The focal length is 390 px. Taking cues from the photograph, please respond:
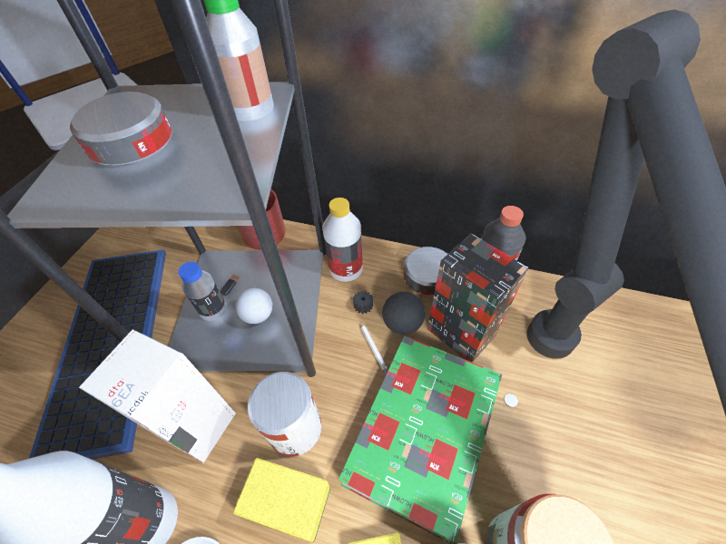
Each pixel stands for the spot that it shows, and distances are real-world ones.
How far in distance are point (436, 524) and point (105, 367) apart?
392mm

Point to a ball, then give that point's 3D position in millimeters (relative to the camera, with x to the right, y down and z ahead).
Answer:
[253, 306], at (-166, 52, 598)

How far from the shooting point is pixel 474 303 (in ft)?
1.613

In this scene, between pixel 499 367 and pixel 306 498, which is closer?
pixel 306 498

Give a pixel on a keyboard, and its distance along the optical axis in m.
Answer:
[87,347], 0.610 m

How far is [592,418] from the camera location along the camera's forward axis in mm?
537

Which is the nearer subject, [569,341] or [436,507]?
[436,507]

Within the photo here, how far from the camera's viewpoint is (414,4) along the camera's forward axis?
693 millimetres

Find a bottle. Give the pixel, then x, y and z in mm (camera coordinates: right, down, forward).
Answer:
(201, 292), at (-240, 30, 586)

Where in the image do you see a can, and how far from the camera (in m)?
(285, 413), 0.445 m

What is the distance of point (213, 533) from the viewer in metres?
0.470

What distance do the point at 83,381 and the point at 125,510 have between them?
0.273m

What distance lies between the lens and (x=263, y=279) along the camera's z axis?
2.270 feet

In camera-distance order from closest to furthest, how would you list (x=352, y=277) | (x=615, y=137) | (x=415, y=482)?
(x=615, y=137) → (x=415, y=482) → (x=352, y=277)

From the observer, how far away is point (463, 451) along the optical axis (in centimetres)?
48.3

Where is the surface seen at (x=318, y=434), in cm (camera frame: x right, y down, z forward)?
(-5.9, 21.8, 52.5)

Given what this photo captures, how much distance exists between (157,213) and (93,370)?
15.08 inches

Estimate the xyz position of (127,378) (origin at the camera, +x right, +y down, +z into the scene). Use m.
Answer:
(-0.234, 0.106, 0.390)

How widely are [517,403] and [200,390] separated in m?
0.419

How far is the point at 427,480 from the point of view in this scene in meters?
0.465

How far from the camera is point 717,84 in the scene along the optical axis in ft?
2.142
